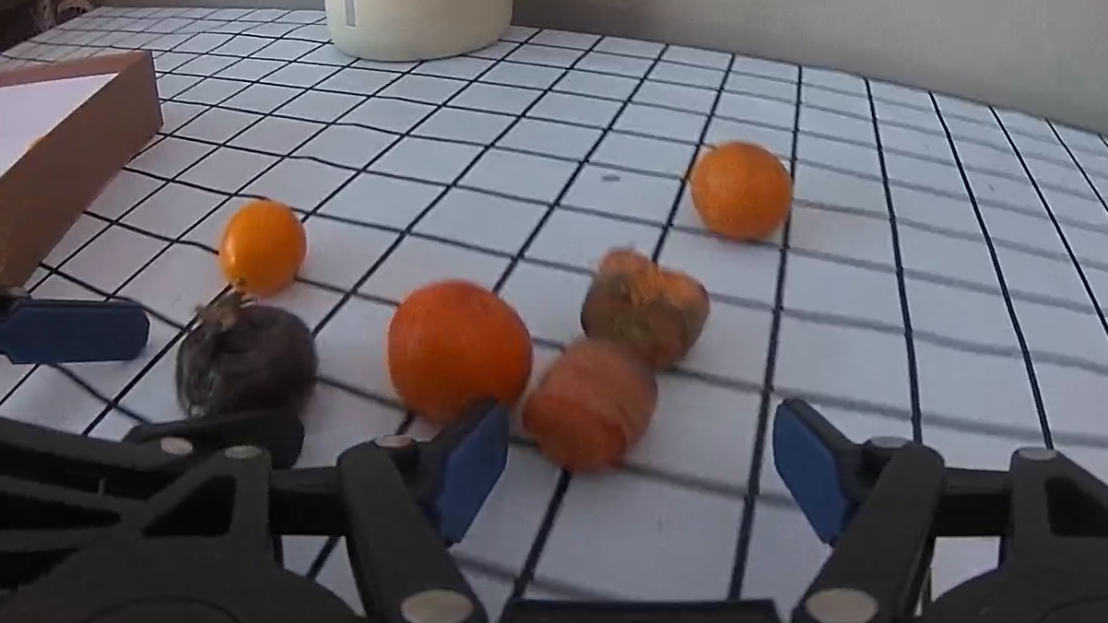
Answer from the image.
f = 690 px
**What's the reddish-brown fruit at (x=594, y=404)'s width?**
~3.4 cm.

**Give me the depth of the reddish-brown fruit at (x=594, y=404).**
~16.2 cm.

